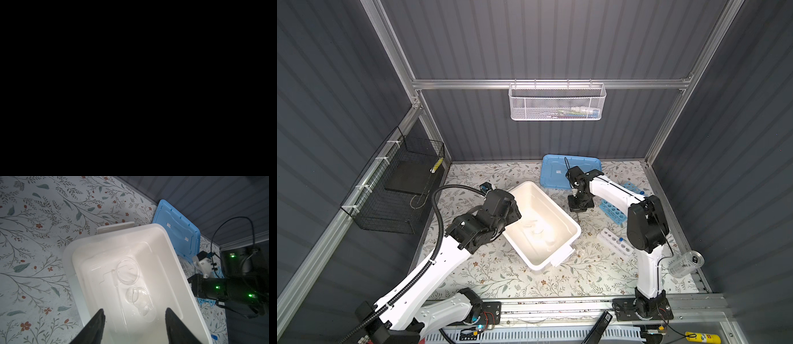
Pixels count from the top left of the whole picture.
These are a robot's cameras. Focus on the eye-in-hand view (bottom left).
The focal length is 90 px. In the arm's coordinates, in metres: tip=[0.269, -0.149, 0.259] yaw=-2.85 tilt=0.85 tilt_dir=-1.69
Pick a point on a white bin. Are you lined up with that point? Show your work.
White bin: pixel (69, 254)
Where the gripper would land if lowered vertically: (102, 298)
Error right in the picture ≈ -0.078 m
Error up in the picture ≈ 0.074 m
Picture right, in the arm's axes = (cos(yaw), sin(yaw)) = (cos(-2.85), sin(-2.85)) = (-0.958, -0.287)
Picture up, in the arm's axes = (-sin(yaw), cos(yaw)) = (0.287, -0.958)
Move = error right × picture right + error up × picture up = -0.078 × (-0.958, -0.287) + 0.074 × (0.287, -0.958) = (0.096, -0.049) m
New position = tip + move = (0.269, -0.149) + (0.096, -0.049) = (0.365, -0.198) m
Length of the move = √(0.096² + (-0.049)²) = 0.108 m
Lined up (within 0.02 m)? 0.108 ≥ 0.02, so no
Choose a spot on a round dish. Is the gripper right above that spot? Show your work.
Round dish: pixel (127, 272)
Where the gripper would land if lowered vertically: (102, 298)
Error right in the picture ≈ 0.084 m
Error up in the picture ≈ 0.086 m
Picture right, in the arm's axes = (cos(yaw), sin(yaw)) = (cos(-2.85), sin(-2.85)) = (-0.958, -0.287)
Picture up, in the arm's axes = (-sin(yaw), cos(yaw)) = (0.287, -0.958)
Move = error right × picture right + error up × picture up = 0.084 × (-0.958, -0.287) + 0.086 × (0.287, -0.958) = (-0.056, -0.106) m
New position = tip + move = (0.269, -0.149) + (-0.056, -0.106) = (0.213, -0.255) m
Length of the move = √((-0.056)² + (-0.106)²) = 0.120 m
Lined up (within 0.02 m)? 0.120 ≥ 0.02, so no
